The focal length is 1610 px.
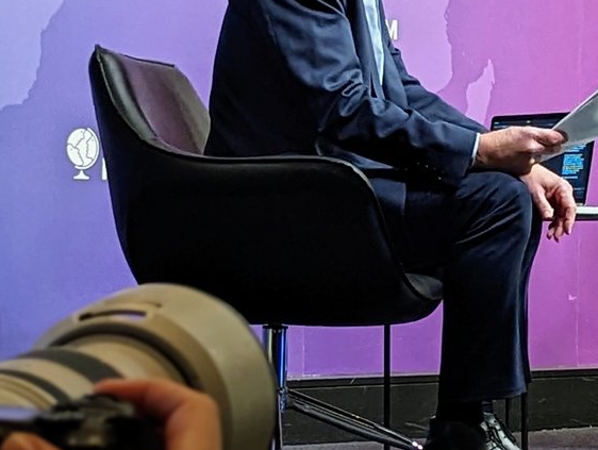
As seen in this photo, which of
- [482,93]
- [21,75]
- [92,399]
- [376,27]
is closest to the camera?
[92,399]

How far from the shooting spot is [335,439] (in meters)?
4.25

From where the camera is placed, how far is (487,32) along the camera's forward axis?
460cm

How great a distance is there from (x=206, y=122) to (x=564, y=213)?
826 mm

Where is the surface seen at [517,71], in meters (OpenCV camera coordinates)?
(0.64, -0.45, 4.67)

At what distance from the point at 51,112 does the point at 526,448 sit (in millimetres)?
1391

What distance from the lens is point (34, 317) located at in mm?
3779

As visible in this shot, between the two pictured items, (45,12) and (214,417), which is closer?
(214,417)

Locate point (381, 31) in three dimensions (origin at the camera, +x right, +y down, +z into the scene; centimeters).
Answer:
(17, -39, 327)

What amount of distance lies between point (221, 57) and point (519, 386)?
85 centimetres

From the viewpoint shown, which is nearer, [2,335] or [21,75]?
[2,335]

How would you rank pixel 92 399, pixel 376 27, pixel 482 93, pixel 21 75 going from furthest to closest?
1. pixel 482 93
2. pixel 21 75
3. pixel 376 27
4. pixel 92 399

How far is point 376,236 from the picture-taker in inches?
110

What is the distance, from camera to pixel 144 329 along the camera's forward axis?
0.73 m

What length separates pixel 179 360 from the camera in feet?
2.36

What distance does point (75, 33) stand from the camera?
3.89 m

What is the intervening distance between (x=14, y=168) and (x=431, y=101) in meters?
1.03

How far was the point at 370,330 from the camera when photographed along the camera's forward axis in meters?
4.36

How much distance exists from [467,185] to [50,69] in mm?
1309

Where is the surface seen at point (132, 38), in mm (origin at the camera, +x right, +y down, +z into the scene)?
(-406, -456, 3984)

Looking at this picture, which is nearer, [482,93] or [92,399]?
[92,399]

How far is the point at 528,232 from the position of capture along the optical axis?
2.96m

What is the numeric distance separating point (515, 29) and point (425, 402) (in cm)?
113
